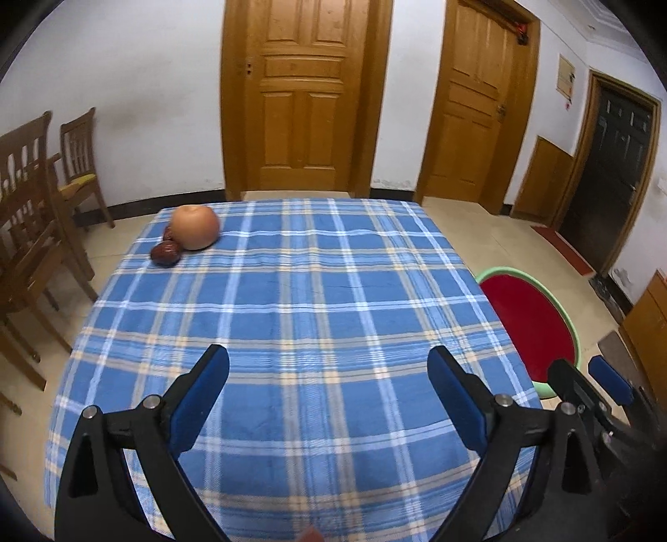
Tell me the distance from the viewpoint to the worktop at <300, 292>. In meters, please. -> Looks like 0.294 m.
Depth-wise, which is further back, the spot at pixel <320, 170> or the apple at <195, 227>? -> That's the spot at pixel <320, 170>.
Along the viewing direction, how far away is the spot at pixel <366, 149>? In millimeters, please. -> Close to 1497 mm.
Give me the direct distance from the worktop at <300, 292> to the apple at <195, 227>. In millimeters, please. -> Approximately 172 mm.
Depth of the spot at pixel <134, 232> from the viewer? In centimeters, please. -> It's about 134.1 cm away.
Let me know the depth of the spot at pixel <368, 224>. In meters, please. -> Roughly 0.422 m.
